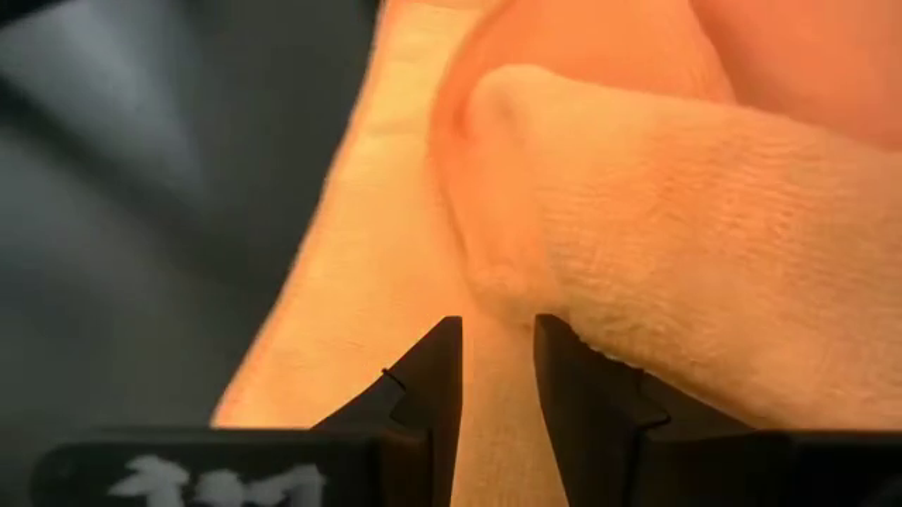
Input: Which one, up or down in the camera frame, makes the tool point straight at the towel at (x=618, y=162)?
Output: up
Input: Which direction and how far sideways to align the fingertips with the towel? Measure in cm.
Output: 2.6 cm right
